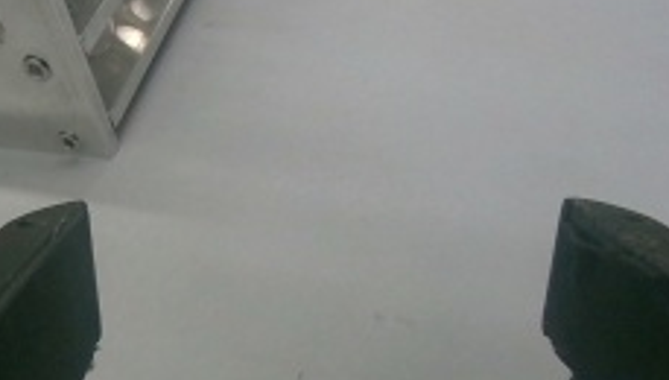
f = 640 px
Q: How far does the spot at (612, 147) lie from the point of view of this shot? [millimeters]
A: 213 millimeters
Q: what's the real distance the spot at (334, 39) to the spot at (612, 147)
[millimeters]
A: 108 millimeters
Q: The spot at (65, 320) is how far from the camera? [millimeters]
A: 83 millimeters
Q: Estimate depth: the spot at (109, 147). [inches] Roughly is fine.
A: 8 inches
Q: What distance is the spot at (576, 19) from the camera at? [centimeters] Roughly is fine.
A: 26 centimeters
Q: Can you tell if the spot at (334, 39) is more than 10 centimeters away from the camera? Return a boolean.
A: true
